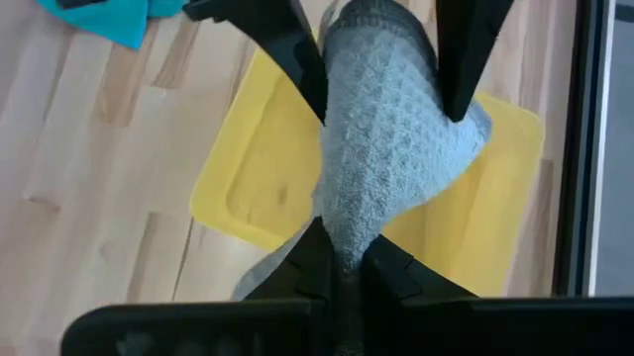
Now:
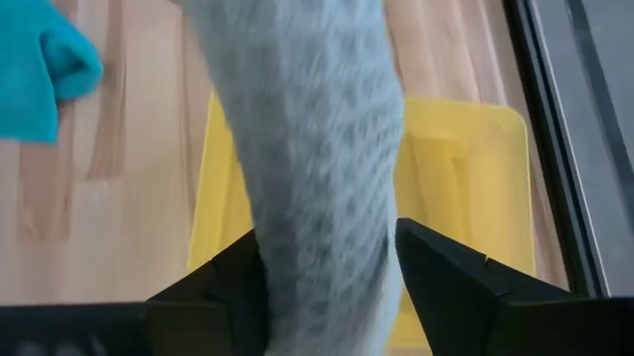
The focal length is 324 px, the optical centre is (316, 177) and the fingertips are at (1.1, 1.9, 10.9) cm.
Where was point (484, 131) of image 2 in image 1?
[509, 134]
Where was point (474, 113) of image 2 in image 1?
[506, 113]
